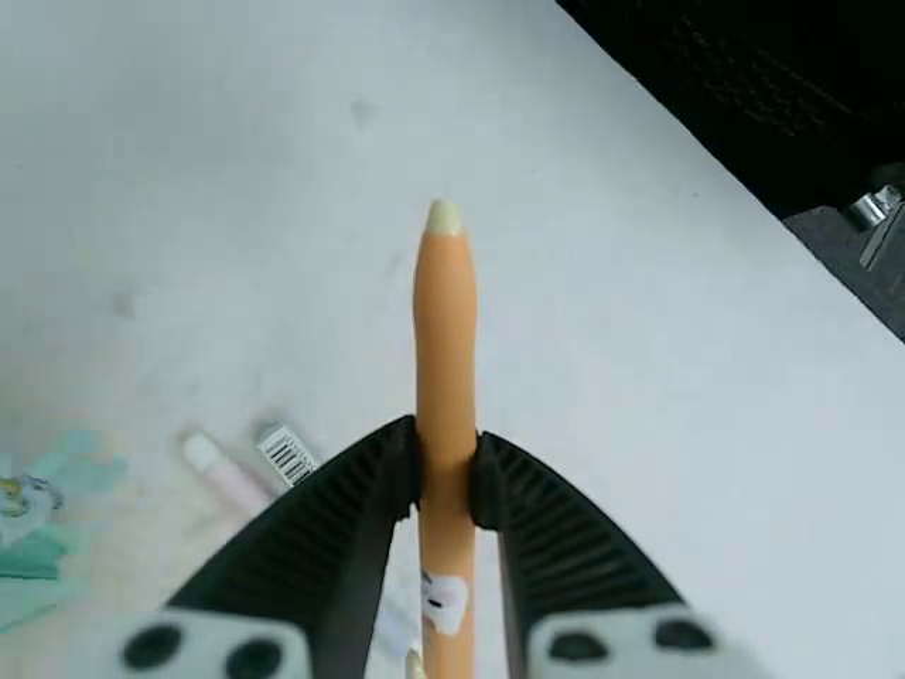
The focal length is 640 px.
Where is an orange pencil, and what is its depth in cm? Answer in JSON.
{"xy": [444, 304], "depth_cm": 12.2}
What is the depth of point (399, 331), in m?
0.294
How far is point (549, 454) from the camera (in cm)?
30.8
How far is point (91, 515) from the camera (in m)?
0.252
